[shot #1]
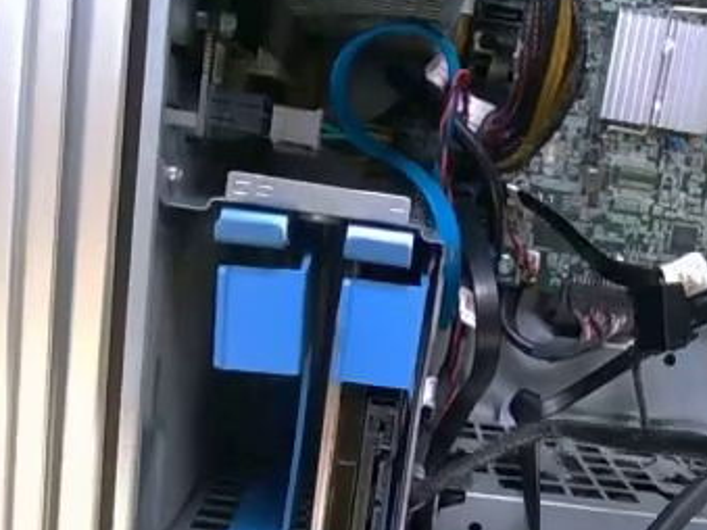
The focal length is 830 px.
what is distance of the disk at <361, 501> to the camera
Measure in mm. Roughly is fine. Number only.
216

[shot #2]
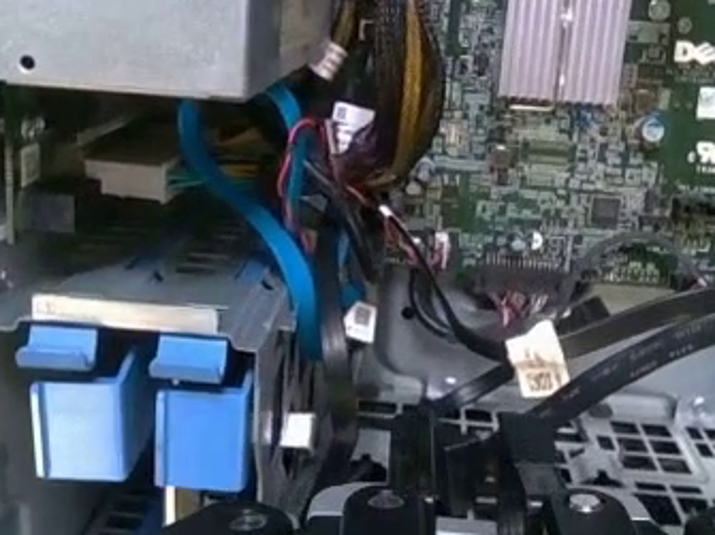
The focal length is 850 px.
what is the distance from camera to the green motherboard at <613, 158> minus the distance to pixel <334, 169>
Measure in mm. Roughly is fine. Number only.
52

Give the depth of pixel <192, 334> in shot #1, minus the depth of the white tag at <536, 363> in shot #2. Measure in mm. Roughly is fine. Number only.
46

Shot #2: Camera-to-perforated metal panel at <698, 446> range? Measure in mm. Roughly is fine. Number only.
338

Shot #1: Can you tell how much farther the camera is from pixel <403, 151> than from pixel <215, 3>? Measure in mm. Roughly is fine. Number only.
53

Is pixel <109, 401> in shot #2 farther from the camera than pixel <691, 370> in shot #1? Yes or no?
No.

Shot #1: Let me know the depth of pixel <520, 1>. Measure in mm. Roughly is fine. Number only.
323

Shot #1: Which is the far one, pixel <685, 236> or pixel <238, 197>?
pixel <685, 236>

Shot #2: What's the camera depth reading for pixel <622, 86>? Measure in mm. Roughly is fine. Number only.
303

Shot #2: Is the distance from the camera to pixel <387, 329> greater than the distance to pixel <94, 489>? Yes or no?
Yes.

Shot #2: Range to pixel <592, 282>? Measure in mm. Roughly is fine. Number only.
329

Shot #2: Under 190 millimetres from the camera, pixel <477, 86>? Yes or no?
No.

